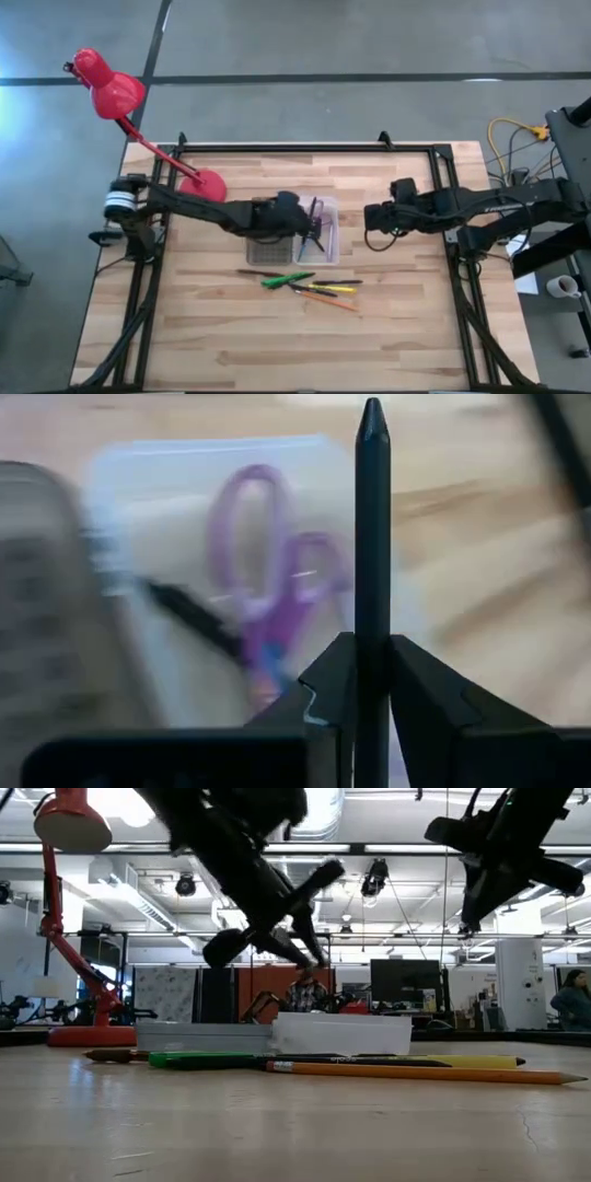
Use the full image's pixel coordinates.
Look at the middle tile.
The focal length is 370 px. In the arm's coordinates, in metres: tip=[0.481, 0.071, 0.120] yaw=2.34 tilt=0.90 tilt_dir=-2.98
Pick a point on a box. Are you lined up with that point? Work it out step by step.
Box: pixel (152, 478)
Spot straight below the gripper: (240, 681)
Gap right in the picture ≈ -0.057 m
Gap up in the picture ≈ 0.100 m
Picture right, in the arm's axes = (cos(yaw), sin(yaw)) = (cos(2.34), sin(2.34)) = (-0.696, 0.718)
Picture up, in the arm's axes = (-sin(yaw), cos(yaw)) = (-0.718, -0.696)
Move = gap right × picture right + gap up × picture up = -0.057 × (-0.696, 0.718) + 0.100 × (-0.718, -0.696) = (-0.032, -0.111) m
New position = tip + move = (0.481, 0.071) + (-0.032, -0.111) = (0.449, -0.040) m
Distance to move = √((-0.032)² + (-0.111)²) = 0.116 m
Lined up (within 0.02 m)? 0.116 ≥ 0.02, so no
